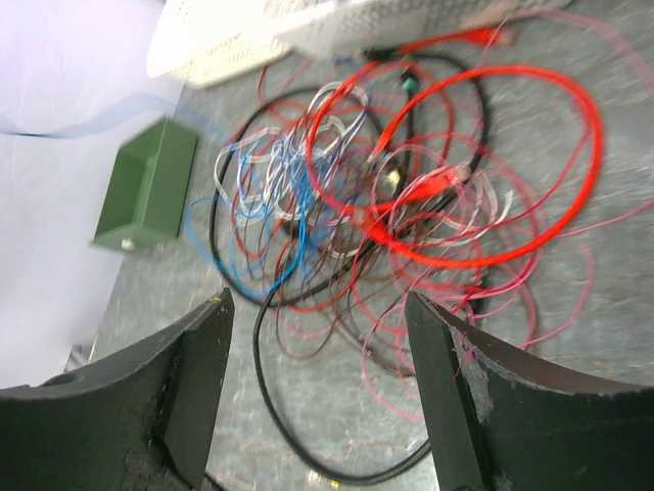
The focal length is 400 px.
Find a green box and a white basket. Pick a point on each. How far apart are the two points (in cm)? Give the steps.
Green box: pixel (150, 205), depth ≈ 58.3 cm
White basket: pixel (198, 46), depth ≈ 55.3 cm
Offset across the image ≈ 23.2 cm
Depth offset = 58.3 - 55.3 = 3.0 cm
Total distance = √(offset across the image² + depth offset²) = √(23.2² + 3.0²) = 23.4 cm
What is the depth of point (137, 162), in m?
0.761
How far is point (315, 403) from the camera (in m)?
0.357
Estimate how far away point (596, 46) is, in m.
0.287
